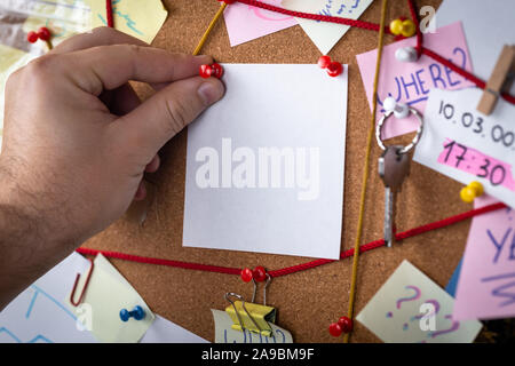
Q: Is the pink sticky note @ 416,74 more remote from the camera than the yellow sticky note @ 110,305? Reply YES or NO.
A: NO
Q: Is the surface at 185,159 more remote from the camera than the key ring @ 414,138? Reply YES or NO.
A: YES
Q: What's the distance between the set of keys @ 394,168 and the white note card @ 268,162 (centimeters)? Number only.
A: 7.5
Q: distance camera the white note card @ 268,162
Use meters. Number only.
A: 0.346
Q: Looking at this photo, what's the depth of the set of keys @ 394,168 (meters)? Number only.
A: 0.305
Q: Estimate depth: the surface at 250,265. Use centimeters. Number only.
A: 35.8
